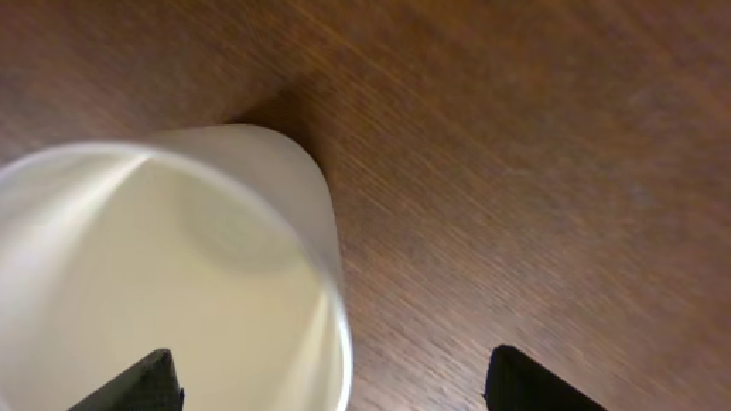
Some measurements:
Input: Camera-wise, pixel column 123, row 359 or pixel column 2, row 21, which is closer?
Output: Pixel column 123, row 359.
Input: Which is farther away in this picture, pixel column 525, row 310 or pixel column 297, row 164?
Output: Pixel column 525, row 310.
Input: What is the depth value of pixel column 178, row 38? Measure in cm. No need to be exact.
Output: 15 centimetres.
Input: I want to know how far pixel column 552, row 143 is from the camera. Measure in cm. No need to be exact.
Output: 15 centimetres.
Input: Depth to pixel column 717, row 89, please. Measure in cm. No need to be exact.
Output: 15 centimetres.
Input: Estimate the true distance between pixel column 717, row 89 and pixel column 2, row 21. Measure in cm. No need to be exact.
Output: 23 centimetres.
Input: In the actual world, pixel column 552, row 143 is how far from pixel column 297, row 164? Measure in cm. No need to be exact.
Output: 8 centimetres.
